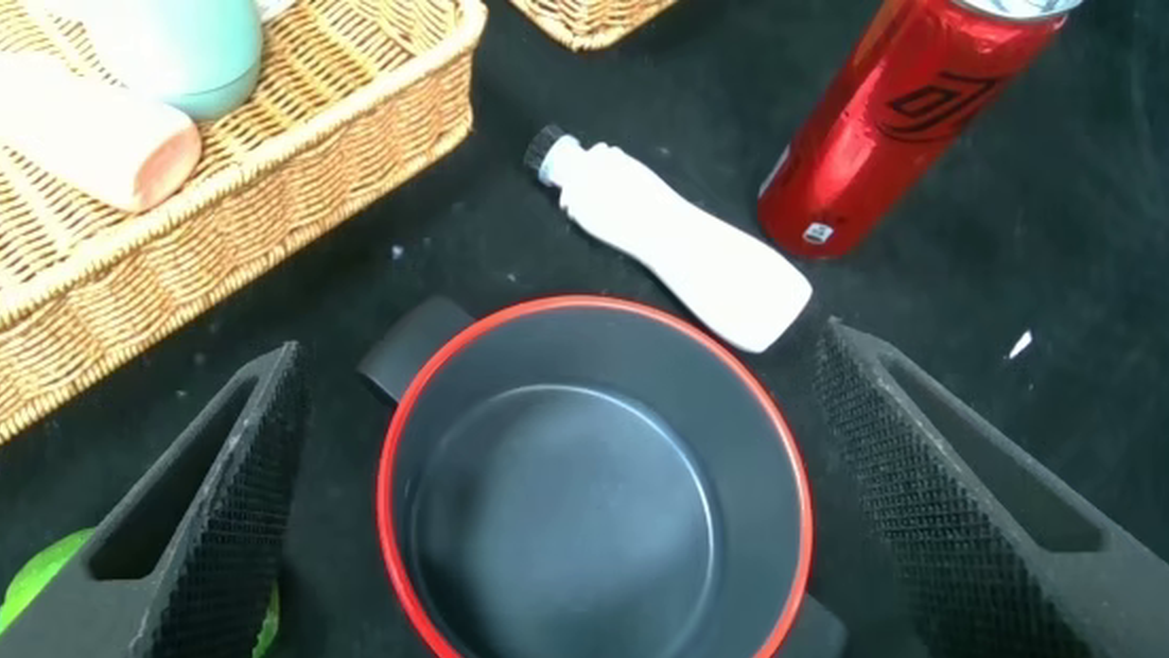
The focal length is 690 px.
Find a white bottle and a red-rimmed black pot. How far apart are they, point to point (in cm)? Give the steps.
White bottle: pixel (728, 276), depth ≈ 30.9 cm
Red-rimmed black pot: pixel (597, 506), depth ≈ 29.4 cm
Gap across the image ≈ 11.8 cm
Depth gap = 30.9 - 29.4 = 1.5 cm
Distance = sqrt(gap across the image^2 + depth gap^2) = sqrt(11.8^2 + 1.5^2) = 11.9 cm
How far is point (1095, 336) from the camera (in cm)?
35.7
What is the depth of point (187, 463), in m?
0.09
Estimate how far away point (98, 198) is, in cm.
30.5
